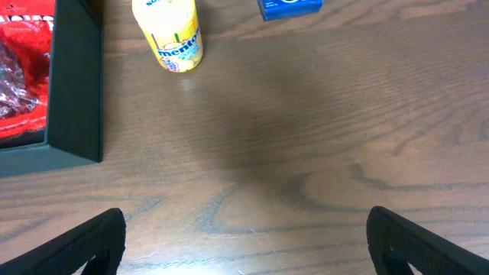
I need the approach-axis distance from the fingertips to the blue Eclipse pack @ 272,12. 27.3 cm.
Can you tell me how I should move the hand, sideways, vertically and forward or back, to get to the yellow bottle @ 166,20? 6.8 cm to the left, then 7.4 cm up, then 16.9 cm forward.
How big is the sideways gap from the hand to the blue Eclipse pack @ 272,12, and which way? 3.6 cm to the right.
